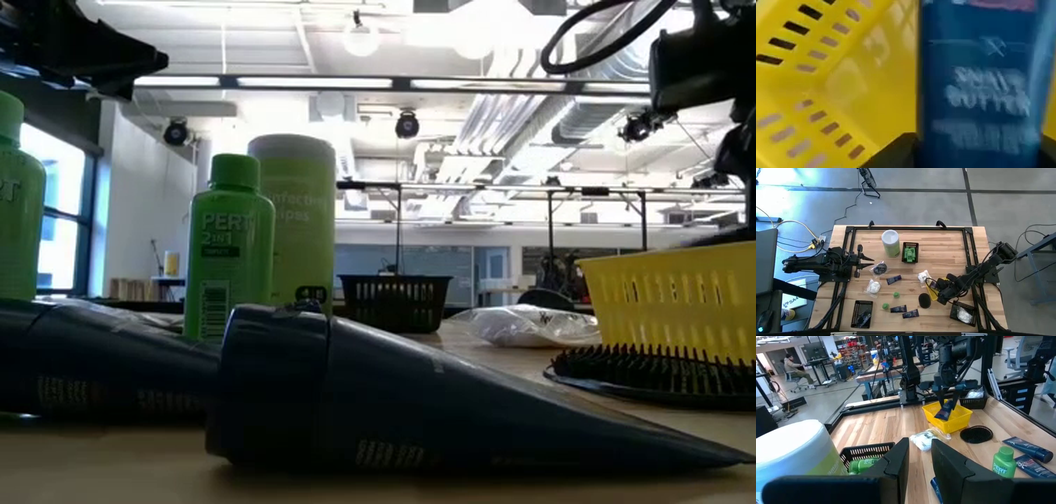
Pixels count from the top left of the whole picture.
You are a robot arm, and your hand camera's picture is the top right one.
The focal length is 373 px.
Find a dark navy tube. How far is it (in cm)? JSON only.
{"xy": [989, 70], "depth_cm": 7.7}
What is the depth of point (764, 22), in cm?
10.6
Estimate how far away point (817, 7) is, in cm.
12.1
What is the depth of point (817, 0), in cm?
11.8
